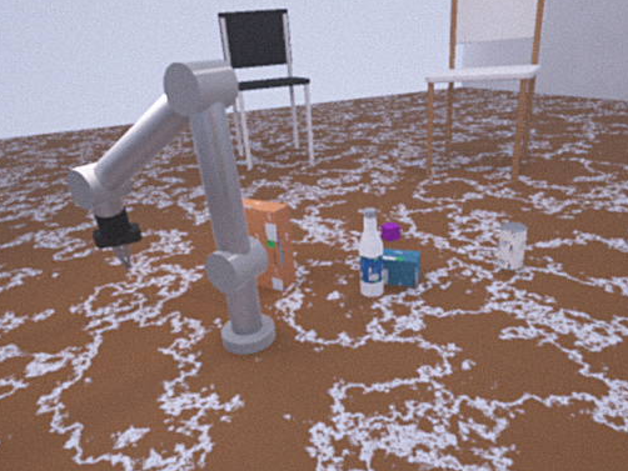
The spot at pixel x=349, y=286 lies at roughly 121.5 centimeters from the camera.
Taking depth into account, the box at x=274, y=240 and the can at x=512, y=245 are 64.1 centimeters apart.
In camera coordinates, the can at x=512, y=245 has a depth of 119.9 centimeters.
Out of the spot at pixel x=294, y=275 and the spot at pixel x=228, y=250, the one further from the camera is the spot at pixel x=294, y=275.
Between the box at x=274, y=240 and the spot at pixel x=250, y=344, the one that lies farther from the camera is the box at x=274, y=240.
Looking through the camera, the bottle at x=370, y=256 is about 111.2 centimeters away.
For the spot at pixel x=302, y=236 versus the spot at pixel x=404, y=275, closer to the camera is the spot at pixel x=404, y=275.
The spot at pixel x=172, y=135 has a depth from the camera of 86.8 centimeters.
